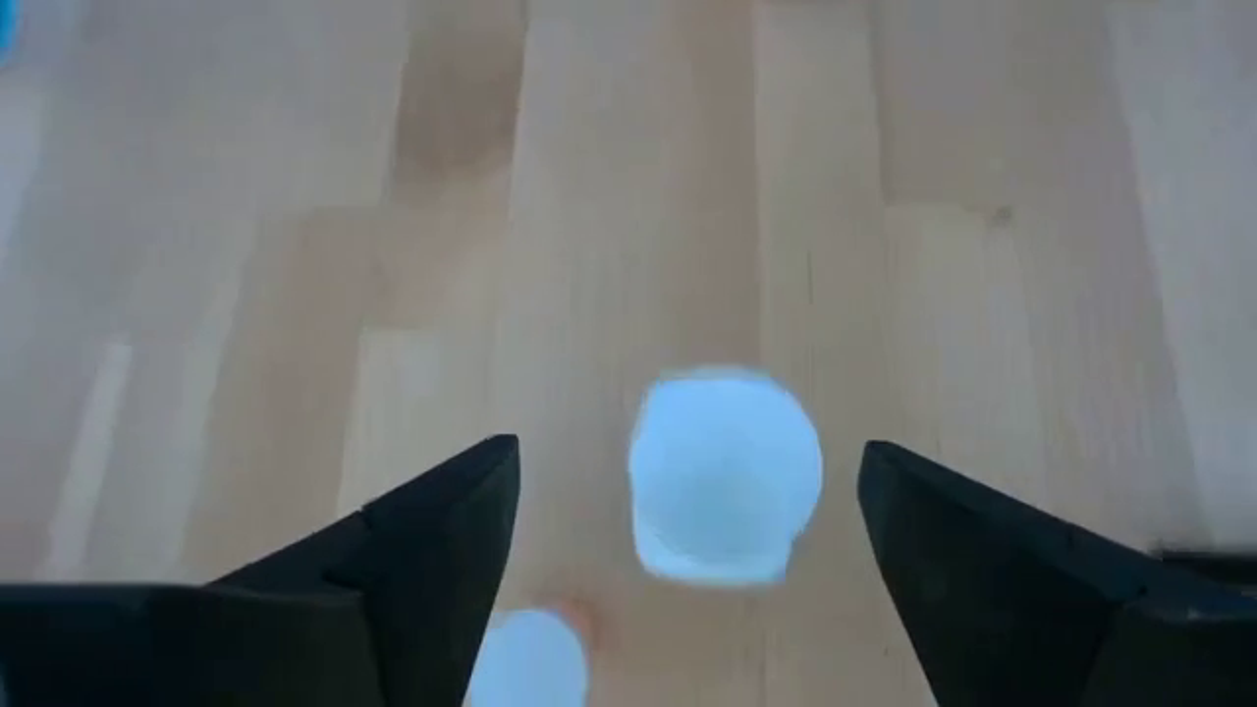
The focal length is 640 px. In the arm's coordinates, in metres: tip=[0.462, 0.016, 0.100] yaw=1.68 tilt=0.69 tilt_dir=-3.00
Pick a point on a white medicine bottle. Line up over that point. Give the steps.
White medicine bottle: pixel (723, 478)
Going straight down, the gripper lands at: (687, 485)
Error right in the image ≈ 0.007 m
Error up in the image ≈ 0.001 m
Image right, in the arm's axes = (cos(yaw), sin(yaw)) = (cos(1.68), sin(1.68)) = (-0.109, 0.994)
Image up, in the arm's axes = (-sin(yaw), cos(yaw)) = (-0.994, -0.109)
Move = error right * image right + error up * image up = 0.007 * (-0.109, 0.994) + 0.001 * (-0.994, -0.109) = (-0.002, 0.007) m
New position = tip + move = (0.462, 0.016) + (-0.002, 0.007) = (0.460, 0.023) m
Distance to move = sqrt((-0.002)^2 + 0.007^2) = 0.007 m
Already lined up (within 0.02 m)? 0.007 < 0.02, so yes
